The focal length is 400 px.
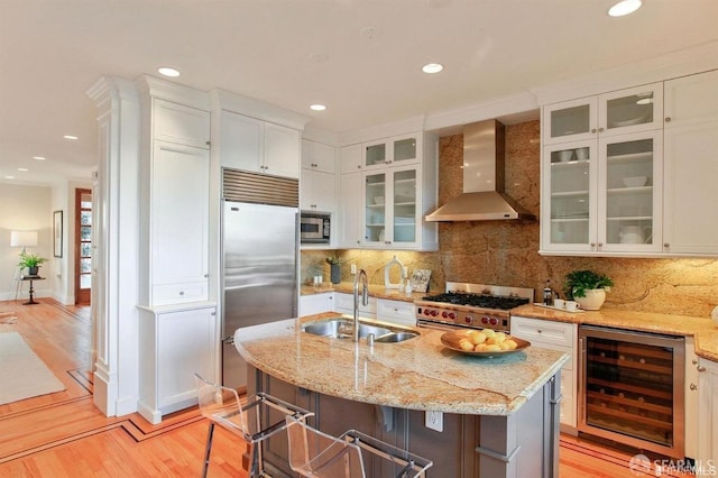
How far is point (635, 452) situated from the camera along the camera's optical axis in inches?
107

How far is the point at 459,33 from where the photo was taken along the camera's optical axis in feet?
8.00

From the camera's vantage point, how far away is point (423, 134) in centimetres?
416

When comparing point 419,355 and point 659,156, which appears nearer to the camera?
point 419,355

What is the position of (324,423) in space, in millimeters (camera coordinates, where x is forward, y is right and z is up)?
(1997, -172, -929)

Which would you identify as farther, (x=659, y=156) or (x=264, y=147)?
(x=264, y=147)

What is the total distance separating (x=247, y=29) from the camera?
7.95 feet

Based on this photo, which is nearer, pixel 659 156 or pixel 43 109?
pixel 659 156

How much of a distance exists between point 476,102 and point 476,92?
267 mm

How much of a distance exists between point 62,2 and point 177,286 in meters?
2.08

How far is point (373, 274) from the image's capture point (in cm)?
498

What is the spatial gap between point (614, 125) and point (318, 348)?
2747 millimetres

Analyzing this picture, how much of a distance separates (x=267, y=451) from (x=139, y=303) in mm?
1814

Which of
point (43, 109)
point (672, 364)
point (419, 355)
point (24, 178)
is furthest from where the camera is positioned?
point (24, 178)

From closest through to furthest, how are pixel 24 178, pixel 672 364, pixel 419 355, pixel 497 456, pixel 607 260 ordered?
pixel 497 456 → pixel 419 355 → pixel 672 364 → pixel 607 260 → pixel 24 178

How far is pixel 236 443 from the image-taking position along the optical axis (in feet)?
9.38

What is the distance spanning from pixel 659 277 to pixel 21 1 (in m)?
4.55

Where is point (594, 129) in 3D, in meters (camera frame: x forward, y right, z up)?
(3.07, 1.82, 0.85)

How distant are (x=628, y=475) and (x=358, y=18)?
3.26 meters

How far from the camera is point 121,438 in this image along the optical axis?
2.94 m

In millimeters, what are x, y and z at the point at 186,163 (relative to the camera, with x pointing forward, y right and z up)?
(3408, -1479, 650)

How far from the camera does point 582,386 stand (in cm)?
287

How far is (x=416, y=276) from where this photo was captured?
4.46 m
